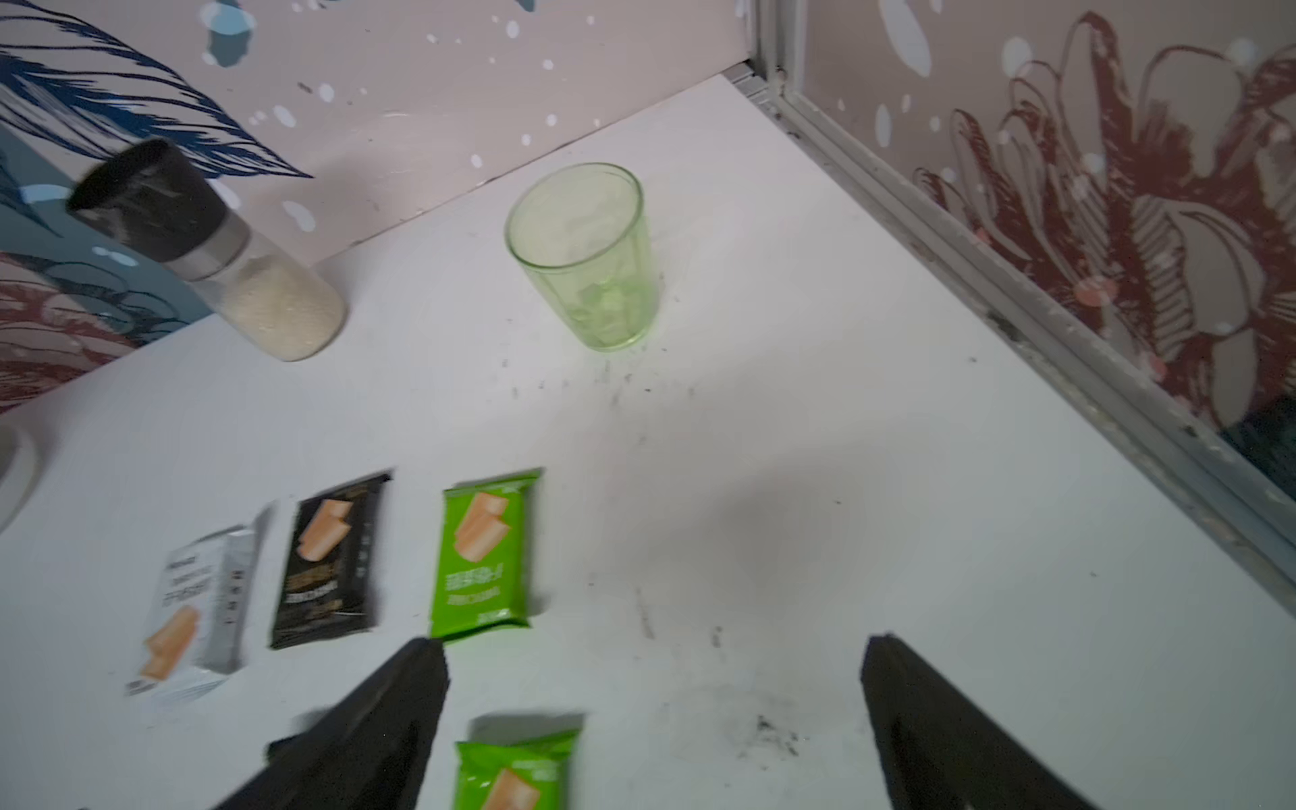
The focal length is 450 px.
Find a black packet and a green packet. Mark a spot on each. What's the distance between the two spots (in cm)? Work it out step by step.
Black packet: pixel (326, 605), depth ≈ 22.4 cm
Green packet: pixel (479, 600), depth ≈ 20.9 cm
Offset in the image plane ≈ 8.2 cm
Depth offset = 22.4 - 20.9 = 1.5 cm
Straight-line distance = √(offset in the image plane² + depth offset²) = √(8.2² + 1.5²) = 8.3 cm
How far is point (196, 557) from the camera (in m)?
0.254
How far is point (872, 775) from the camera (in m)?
0.165
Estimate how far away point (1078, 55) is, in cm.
23.1
